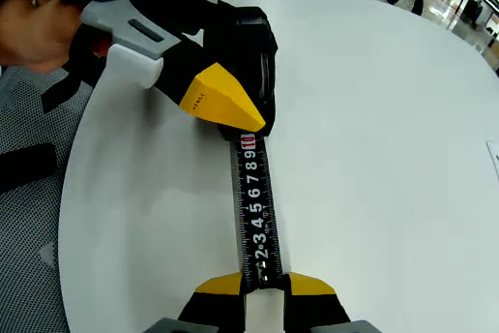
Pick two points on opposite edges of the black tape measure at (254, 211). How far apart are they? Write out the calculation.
True size ≈ 2.2 cm
Opposite edges: (237, 213), (274, 209)
Size in pixels = √((274 − 237)² + (213 − 209)²) = 37 px
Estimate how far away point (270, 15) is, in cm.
25.1
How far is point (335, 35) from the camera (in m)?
0.231
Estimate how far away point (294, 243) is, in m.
0.141
